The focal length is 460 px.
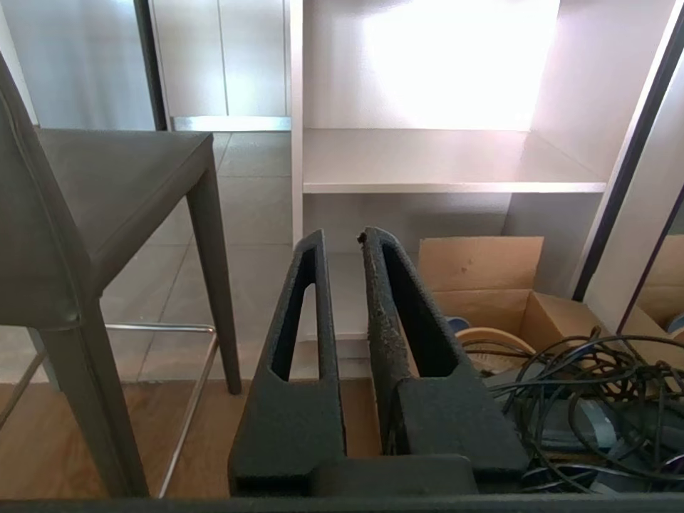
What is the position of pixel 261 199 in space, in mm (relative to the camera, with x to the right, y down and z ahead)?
(-311, -219, 1767)

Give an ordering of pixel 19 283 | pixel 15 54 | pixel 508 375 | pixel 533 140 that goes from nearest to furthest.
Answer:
1. pixel 19 283
2. pixel 508 375
3. pixel 533 140
4. pixel 15 54

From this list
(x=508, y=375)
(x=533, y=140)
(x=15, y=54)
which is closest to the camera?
(x=508, y=375)

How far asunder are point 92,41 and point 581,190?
89.61 inches

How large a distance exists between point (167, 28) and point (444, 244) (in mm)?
2007

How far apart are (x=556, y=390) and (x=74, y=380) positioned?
537 mm

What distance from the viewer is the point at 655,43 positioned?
70.8 cm

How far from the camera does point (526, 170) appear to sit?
852mm

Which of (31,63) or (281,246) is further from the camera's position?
(31,63)

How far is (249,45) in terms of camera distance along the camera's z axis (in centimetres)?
224.2

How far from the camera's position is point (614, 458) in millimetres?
478

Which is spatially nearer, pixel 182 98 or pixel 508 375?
pixel 508 375

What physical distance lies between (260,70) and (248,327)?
1638 millimetres

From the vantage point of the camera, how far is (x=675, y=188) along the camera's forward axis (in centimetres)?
69.2

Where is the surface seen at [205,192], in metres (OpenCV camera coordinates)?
(-0.212, -0.099, 0.701)

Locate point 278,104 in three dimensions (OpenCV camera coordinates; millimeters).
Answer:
(-335, -806, 2418)

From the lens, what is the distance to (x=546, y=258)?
3.367 ft

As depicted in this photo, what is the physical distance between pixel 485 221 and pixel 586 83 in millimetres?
429

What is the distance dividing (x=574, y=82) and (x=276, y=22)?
5.559 ft

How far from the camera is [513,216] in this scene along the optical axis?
3.856 ft

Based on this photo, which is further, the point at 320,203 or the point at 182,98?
the point at 182,98

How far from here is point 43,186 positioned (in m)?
0.301

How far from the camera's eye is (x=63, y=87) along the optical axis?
2.241 meters
